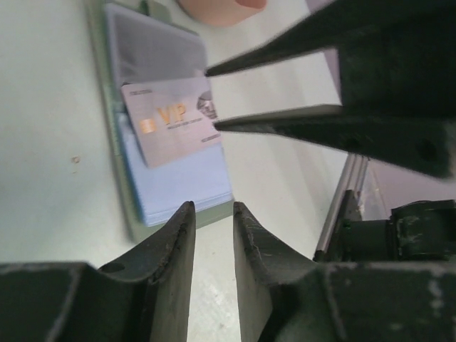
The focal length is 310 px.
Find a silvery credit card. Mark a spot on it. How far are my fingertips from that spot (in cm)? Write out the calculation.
Where the fingertips would meet: pixel (213, 208), depth ≈ 14.9 cm
Silvery credit card: pixel (172, 112), depth ≈ 22.6 cm
Forward = object depth - fingertip depth = 22.6 - 14.9 = 7.7 cm
Right of the fingertips ≈ -3.1 cm
Down from the fingertips ≈ -6.2 cm
Total distance = √(forward² + right² + down²) = √(7.7² + (-3.1)² + (-6.2)²) = 10.4 cm
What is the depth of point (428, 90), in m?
0.115
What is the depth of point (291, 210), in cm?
35.5
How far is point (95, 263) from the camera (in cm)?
16.4
